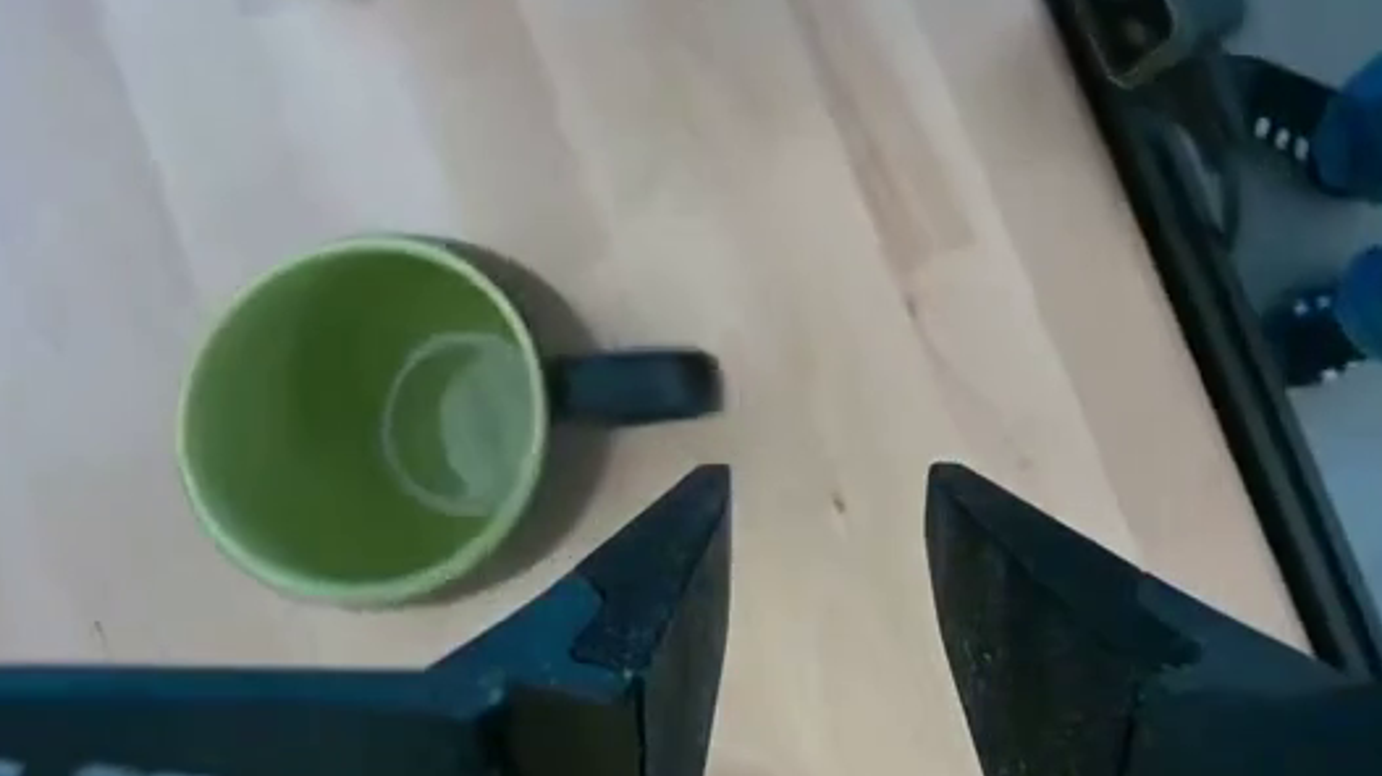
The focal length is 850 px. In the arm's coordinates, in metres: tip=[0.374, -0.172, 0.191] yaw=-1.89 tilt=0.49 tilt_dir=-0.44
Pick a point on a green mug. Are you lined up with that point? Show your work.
Green mug: at (376, 399)
Where the gripper would land: (744, 478)
Gap right in the picture ≈ -0.126 m
Gap up in the picture ≈ 0.027 m
Picture right, in the arm's axes = (cos(yaw), sin(yaw)) = (cos(-1.89), sin(-1.89)) = (-0.314, -0.949)
Picture up, in the arm's axes = (-sin(yaw), cos(yaw)) = (0.949, -0.314)
Move = gap right × picture right + gap up × picture up = -0.126 × (-0.314, -0.949) + 0.027 × (0.949, -0.314) = (0.065, 0.111) m
Target = tip + move = (0.374, -0.172) + (0.065, 0.111) = (0.439, -0.061) m
Distance to move = √(0.065² + 0.111²) = 0.129 m
Lined up (within 0.02 m)? 0.129 ≥ 0.02, so no
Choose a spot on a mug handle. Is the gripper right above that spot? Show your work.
Mug handle: at (620, 389)
Where the gripper would land: (744, 478)
Gap right in the picture ≈ -0.041 m
Gap up in the picture ≈ 0.030 m
Picture right, in the arm's axes = (cos(yaw), sin(yaw)) = (cos(-1.89), sin(-1.89)) = (-0.314, -0.949)
Picture up, in the arm's axes = (-sin(yaw), cos(yaw)) = (0.949, -0.314)
Move = gap right × picture right + gap up × picture up = -0.041 × (-0.314, -0.949) + 0.030 × (0.949, -0.314) = (0.041, 0.029) m
Target = tip + move = (0.374, -0.172) + (0.041, 0.029) = (0.415, -0.143) m
Distance to move = √(0.041² + 0.029²) = 0.050 m
Lined up (within 0.02 m)? 0.050 ≥ 0.02, so no
